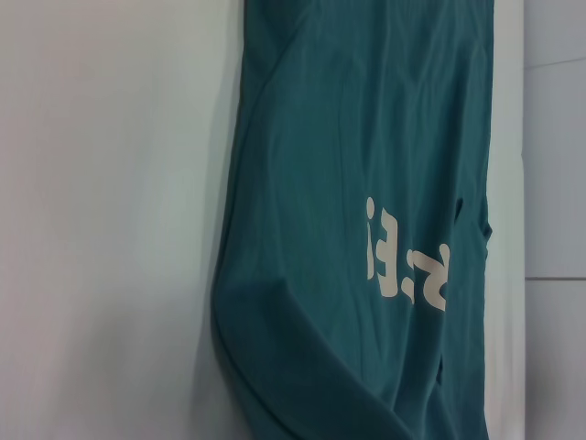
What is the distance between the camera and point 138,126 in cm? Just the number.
18
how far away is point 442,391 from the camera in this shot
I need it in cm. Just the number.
42
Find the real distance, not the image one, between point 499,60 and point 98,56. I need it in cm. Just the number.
73
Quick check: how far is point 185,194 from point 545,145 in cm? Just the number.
93
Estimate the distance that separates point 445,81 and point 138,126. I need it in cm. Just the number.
38
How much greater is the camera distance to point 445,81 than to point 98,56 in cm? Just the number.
33
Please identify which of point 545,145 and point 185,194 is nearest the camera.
point 185,194
